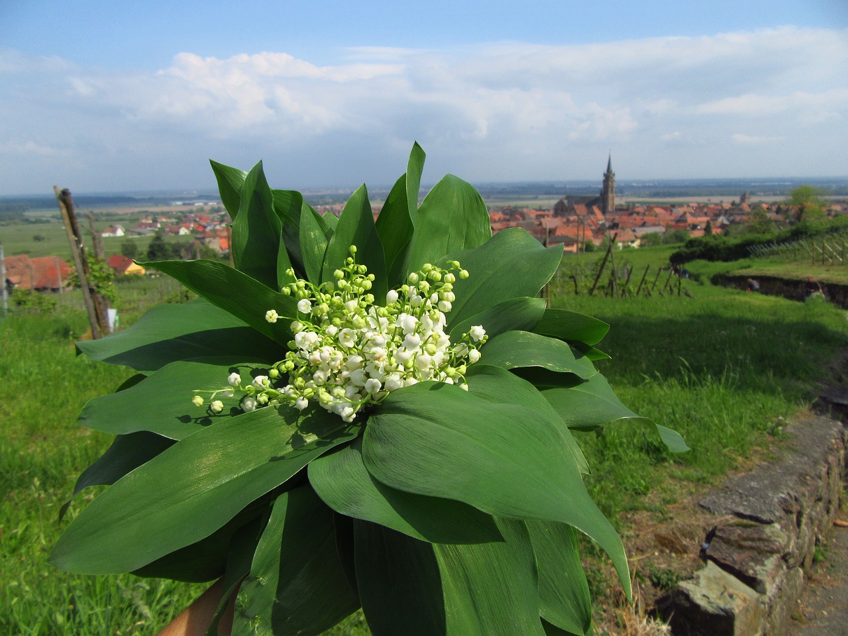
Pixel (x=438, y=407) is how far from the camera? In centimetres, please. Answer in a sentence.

The photo places pixel (x=438, y=407) at a depth of 116 centimetres.

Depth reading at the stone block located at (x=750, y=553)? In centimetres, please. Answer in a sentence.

The range from the camera to the stone block located at (x=750, y=553) is 285 centimetres.

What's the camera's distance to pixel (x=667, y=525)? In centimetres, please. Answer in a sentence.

The distance between the camera and pixel (x=667, y=525) comes out to 308 centimetres.

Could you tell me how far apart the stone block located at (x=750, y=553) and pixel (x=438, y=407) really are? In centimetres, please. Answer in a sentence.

A string stretched from the stone block located at (x=750, y=553) to pixel (x=438, y=407) would measure 229 centimetres.

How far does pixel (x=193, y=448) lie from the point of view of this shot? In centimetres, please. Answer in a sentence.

From the lens, pixel (x=193, y=448) is about 119 centimetres away.

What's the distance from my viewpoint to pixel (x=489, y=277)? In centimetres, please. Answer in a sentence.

Looking through the camera, pixel (x=489, y=277) is about 142 centimetres away.

